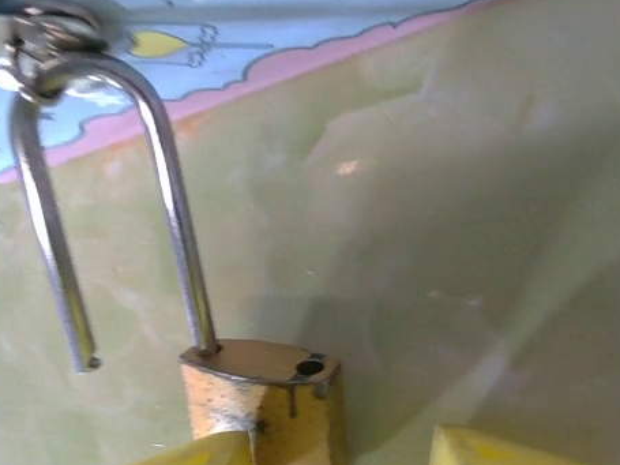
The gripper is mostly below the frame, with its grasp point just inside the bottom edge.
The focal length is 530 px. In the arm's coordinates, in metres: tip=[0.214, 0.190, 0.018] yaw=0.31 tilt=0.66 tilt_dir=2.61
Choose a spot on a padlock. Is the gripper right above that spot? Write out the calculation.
Padlock: pixel (265, 419)
Where the gripper would land: (343, 452)
Offset right in the image ≈ -0.011 m
Offset up in the image ≈ 0.007 m
Image right, in the arm's axes = (cos(yaw), sin(yaw)) = (cos(0.31), sin(0.31)) = (0.952, 0.305)
Image up, in the arm's axes = (-sin(yaw), cos(yaw)) = (-0.305, 0.952)
Move = offset right * image right + offset up * image up = -0.011 * (0.952, 0.305) + 0.007 * (-0.305, 0.952) = (-0.013, 0.003) m
Goal = tip + move = (0.214, 0.190) + (-0.013, 0.003) = (0.201, 0.193) m
Distance to move = sqrt((-0.013)^2 + 0.003^2) = 0.013 m
Lined up (within 0.02 m)? 0.013 < 0.02, so yes
